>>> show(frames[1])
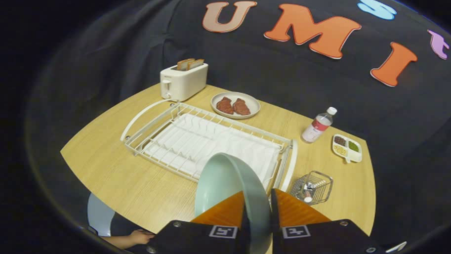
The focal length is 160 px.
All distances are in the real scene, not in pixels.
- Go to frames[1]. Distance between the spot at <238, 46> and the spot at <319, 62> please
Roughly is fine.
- approximately 14 inches
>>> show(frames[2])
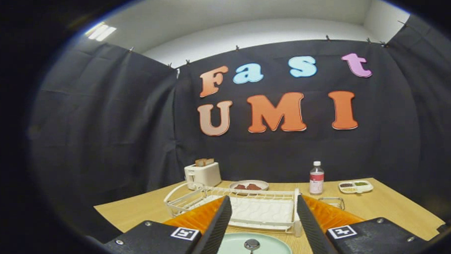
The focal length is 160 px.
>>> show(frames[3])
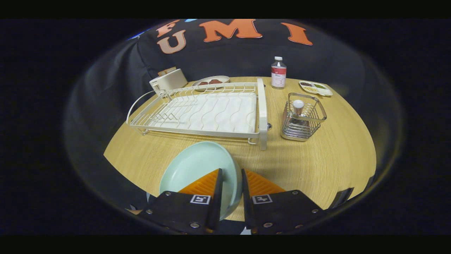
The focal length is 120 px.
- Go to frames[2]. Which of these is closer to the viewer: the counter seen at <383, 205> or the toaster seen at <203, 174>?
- the counter
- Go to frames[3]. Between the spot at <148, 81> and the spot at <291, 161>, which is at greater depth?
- the spot at <148, 81>
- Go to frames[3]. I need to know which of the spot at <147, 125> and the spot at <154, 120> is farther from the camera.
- the spot at <154, 120>
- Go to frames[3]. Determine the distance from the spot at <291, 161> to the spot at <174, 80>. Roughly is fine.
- approximately 27 inches
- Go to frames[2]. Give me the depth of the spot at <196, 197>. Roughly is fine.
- approximately 26 inches
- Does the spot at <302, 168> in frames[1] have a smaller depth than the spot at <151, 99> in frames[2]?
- yes
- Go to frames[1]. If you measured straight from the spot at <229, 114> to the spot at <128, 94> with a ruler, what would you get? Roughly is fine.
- approximately 31 inches
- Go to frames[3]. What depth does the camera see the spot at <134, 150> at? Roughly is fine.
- approximately 13 inches
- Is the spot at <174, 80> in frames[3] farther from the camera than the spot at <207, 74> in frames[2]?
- no
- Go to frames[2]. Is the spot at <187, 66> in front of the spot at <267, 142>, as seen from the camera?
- no
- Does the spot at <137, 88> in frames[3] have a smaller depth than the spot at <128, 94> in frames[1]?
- yes
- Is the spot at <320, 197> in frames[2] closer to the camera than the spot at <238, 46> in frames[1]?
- yes
